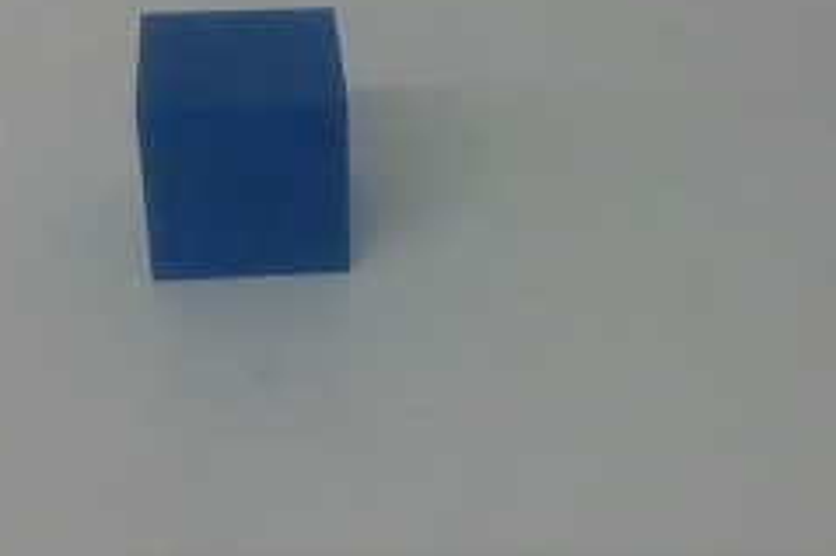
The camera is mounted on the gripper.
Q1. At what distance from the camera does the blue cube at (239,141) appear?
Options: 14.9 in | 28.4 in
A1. 14.9 in

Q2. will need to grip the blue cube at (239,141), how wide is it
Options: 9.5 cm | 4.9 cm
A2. 4.9 cm

